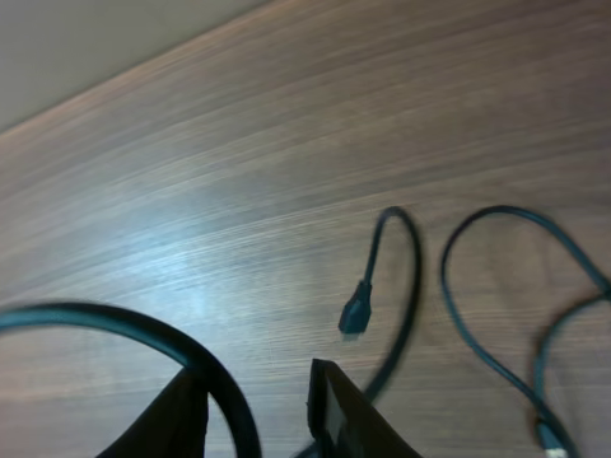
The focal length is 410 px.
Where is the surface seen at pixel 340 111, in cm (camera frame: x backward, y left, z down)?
(-40.2, -3.3, -11.3)

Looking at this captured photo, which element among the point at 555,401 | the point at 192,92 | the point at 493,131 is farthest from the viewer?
the point at 192,92

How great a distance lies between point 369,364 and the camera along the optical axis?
36.8cm

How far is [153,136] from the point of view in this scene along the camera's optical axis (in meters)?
0.471

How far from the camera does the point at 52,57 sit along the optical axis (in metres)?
0.451

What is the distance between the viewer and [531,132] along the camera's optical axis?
0.350 meters

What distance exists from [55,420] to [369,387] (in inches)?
15.27

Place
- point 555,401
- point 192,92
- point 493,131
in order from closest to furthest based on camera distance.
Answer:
point 555,401 → point 493,131 → point 192,92

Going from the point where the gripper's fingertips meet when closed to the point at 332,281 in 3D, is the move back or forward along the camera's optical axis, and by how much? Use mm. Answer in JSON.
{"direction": "forward", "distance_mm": 292}

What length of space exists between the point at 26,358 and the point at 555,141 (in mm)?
626

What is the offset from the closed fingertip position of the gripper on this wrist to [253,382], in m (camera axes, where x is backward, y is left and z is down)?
(-0.305, 0.041, 0.115)

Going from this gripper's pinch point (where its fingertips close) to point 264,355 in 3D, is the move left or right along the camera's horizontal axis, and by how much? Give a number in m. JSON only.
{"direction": "left", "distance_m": 0.031}

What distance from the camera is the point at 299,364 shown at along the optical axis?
0.387 m

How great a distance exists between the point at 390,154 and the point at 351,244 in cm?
8.9

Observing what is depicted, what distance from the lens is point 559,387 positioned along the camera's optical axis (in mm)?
325

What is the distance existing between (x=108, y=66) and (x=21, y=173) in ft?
0.675

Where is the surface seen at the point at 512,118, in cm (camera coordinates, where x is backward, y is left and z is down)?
(-35.5, -16.8, -9.0)

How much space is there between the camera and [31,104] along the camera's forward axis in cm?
52.4

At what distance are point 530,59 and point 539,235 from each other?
0.146 metres

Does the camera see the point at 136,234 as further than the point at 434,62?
Yes

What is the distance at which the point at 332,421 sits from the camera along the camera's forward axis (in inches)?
2.98

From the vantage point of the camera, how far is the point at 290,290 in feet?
1.306

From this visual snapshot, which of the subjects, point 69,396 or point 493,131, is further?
point 69,396

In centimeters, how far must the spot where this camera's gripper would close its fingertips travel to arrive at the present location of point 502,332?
29.9

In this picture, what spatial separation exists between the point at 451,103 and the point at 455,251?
0.128m

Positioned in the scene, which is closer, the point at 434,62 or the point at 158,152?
the point at 434,62

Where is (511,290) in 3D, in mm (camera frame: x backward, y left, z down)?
(-342, -161, 49)
